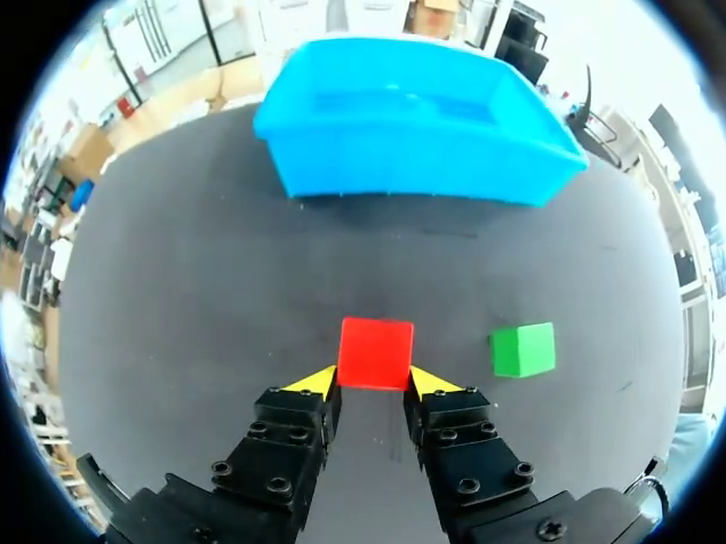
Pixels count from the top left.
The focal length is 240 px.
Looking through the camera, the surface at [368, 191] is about 0.17 m away.
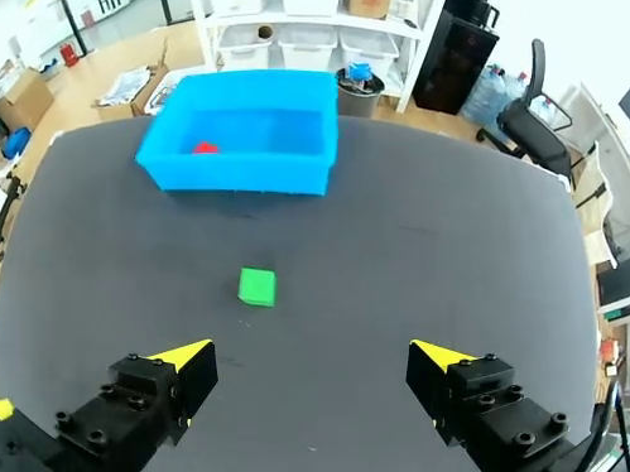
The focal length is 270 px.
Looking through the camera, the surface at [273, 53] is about 1.21 m away.
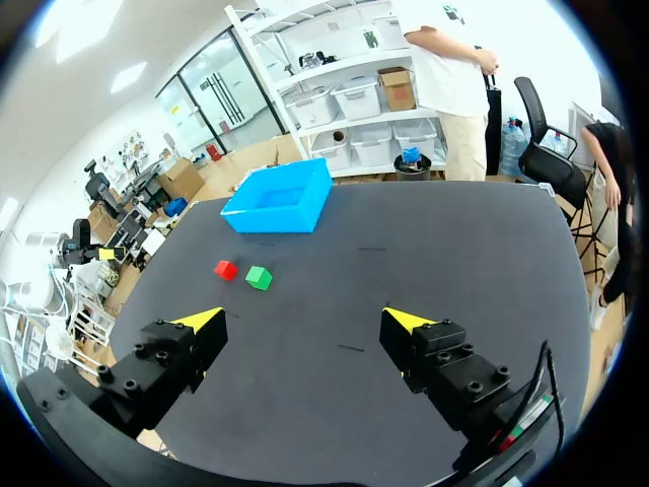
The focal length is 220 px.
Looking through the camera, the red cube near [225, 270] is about 0.40 m away.
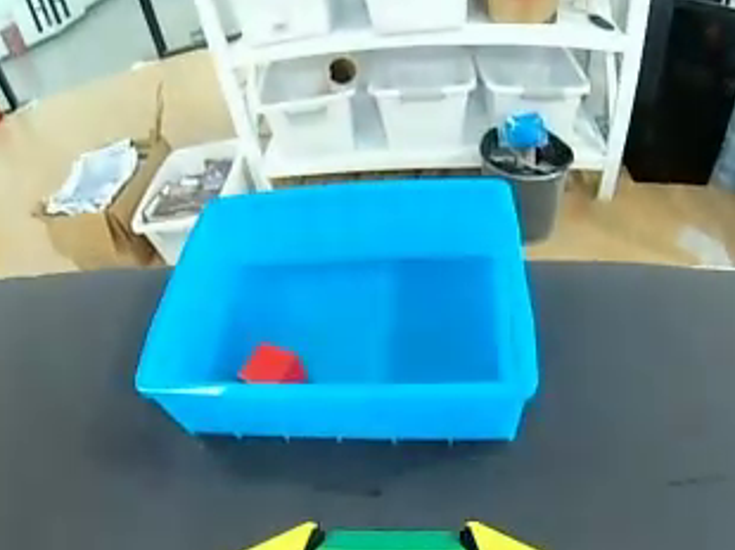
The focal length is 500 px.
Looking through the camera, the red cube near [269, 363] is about 0.31 m away.
